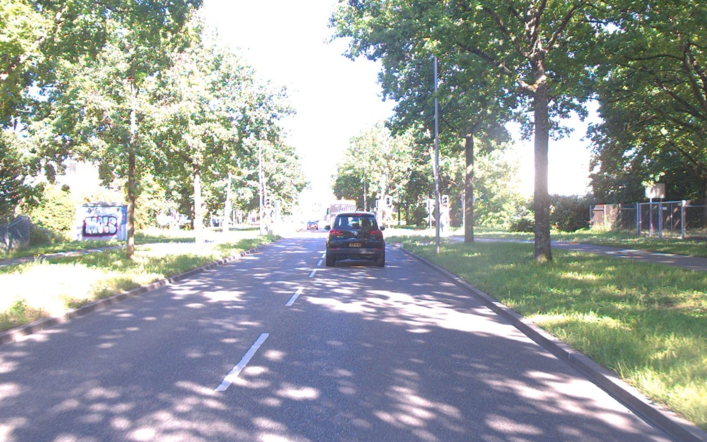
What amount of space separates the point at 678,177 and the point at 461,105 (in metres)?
24.3

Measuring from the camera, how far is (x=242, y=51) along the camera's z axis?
122ft

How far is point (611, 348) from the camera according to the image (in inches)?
295

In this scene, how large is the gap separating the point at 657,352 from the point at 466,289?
343 inches

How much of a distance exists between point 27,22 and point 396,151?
61429 millimetres

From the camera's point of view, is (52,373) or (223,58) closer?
(52,373)

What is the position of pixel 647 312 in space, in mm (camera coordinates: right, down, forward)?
(4090, 1215, 10160)

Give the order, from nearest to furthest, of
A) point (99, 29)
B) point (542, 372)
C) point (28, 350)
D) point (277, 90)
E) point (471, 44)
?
1. point (542, 372)
2. point (28, 350)
3. point (99, 29)
4. point (471, 44)
5. point (277, 90)

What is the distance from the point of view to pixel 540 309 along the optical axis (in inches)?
441

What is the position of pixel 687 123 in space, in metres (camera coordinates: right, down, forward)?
(11.99, -3.33, 26.12)

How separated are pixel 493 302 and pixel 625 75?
65.8ft

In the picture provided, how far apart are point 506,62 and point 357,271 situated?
22.7ft

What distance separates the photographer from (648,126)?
110ft

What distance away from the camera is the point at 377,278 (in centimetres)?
1831

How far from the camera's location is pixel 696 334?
26.3ft

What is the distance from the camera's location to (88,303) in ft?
43.3

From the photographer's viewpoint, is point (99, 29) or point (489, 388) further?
point (99, 29)

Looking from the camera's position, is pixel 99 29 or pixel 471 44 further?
pixel 471 44

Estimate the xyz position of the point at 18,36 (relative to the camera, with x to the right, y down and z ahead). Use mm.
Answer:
(-5458, -2860, 12247)

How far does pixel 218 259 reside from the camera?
1054 inches

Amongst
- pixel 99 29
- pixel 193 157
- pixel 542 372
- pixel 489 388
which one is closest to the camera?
pixel 489 388

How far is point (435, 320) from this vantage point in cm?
1104

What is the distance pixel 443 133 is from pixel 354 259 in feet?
34.1
